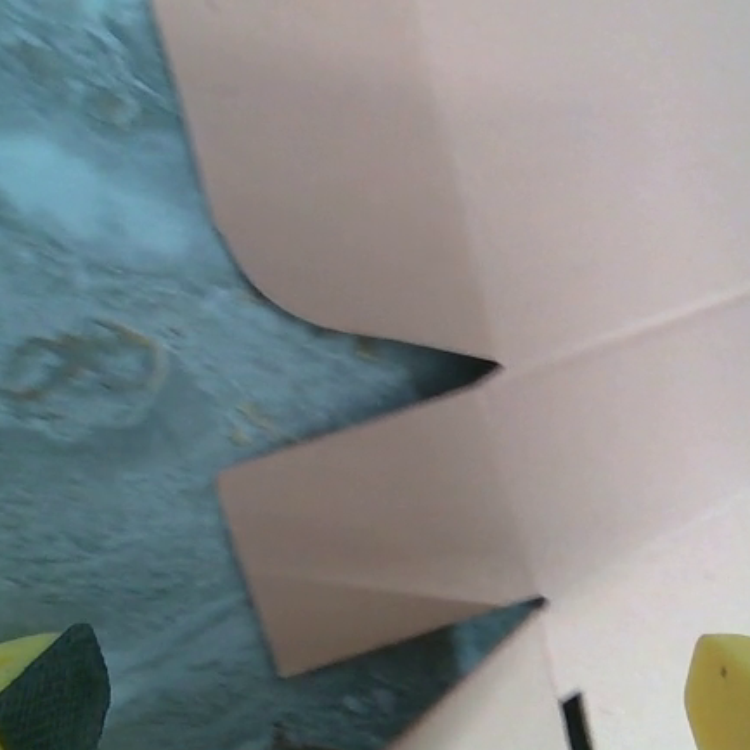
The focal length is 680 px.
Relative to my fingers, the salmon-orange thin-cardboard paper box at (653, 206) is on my right.
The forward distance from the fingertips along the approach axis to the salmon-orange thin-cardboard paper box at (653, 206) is 2.7 in.
